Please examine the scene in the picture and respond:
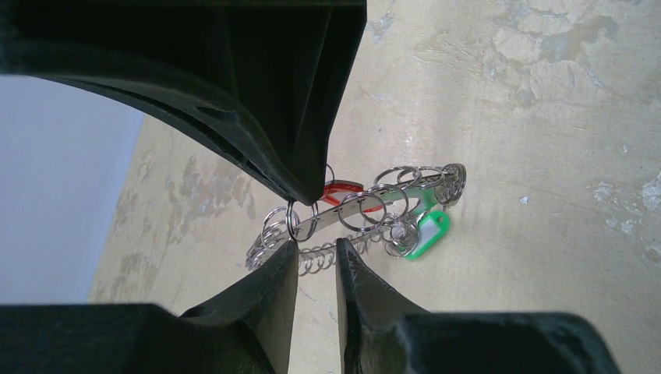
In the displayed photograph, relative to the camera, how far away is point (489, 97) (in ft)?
0.891

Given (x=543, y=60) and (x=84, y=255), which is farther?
(x=84, y=255)

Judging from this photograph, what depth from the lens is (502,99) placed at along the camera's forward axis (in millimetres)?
266

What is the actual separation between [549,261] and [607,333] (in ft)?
0.161

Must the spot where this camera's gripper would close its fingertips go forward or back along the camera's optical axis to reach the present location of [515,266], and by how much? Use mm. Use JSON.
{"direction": "forward", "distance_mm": 84}

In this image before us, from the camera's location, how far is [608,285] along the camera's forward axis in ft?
0.668

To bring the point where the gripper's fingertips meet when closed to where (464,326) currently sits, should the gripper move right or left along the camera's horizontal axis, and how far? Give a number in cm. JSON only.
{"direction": "right", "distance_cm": 2.0}

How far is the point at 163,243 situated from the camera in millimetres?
463

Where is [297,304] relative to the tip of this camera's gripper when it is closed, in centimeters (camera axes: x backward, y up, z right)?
(-17.2, -8.4, -2.9)

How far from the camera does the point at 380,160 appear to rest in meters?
0.311

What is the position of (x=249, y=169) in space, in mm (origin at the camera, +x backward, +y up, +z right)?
(-115, 7, -30)

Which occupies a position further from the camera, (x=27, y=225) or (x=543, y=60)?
(x=27, y=225)

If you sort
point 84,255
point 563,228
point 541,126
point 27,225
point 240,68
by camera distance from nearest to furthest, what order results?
point 240,68 → point 563,228 → point 541,126 → point 27,225 → point 84,255

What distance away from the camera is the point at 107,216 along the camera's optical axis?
1.888 ft

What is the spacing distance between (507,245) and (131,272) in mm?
498

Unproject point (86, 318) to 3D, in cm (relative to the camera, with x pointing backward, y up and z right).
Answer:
(-3.2, -1.2, -2.4)

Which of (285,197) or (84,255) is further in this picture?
(84,255)

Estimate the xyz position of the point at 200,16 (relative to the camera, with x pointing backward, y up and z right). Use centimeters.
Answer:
(-6.1, 3.2, -2.5)

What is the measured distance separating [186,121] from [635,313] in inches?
10.10

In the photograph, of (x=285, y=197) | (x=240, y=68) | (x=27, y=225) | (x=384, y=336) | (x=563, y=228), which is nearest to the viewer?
(x=384, y=336)

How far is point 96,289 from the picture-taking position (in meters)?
0.531

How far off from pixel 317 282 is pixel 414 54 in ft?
0.775

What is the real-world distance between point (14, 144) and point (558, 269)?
0.682 m

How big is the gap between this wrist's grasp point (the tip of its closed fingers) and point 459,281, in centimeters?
14.9

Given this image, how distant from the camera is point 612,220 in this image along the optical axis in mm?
210

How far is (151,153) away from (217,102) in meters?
0.553

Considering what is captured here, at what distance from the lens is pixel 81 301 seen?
1.820 ft
